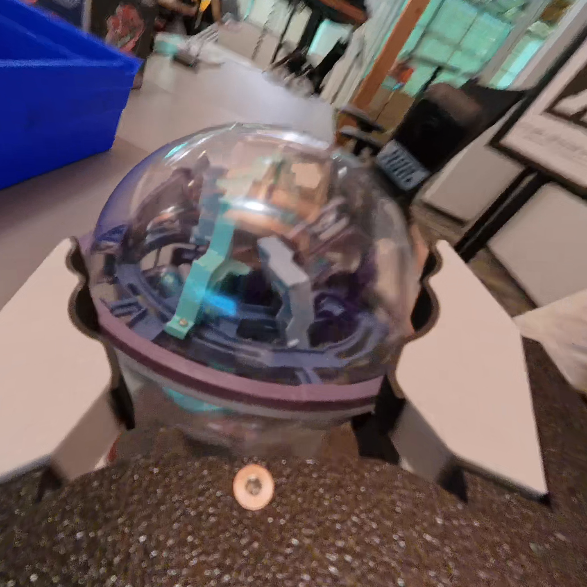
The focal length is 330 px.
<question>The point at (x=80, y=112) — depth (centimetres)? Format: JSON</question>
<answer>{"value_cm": 26.5}</answer>
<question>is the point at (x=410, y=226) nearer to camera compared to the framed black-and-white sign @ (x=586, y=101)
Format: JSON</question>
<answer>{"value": true}</answer>
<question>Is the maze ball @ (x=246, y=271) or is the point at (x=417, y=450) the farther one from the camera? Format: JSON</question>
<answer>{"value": "maze ball @ (x=246, y=271)"}</answer>
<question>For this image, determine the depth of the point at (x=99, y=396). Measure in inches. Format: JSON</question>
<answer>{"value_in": 2.6}</answer>
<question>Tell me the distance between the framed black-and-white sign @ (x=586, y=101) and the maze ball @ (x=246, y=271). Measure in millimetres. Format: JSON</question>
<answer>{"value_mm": 774}</answer>
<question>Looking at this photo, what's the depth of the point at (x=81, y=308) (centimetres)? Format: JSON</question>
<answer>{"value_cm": 8.9}</answer>
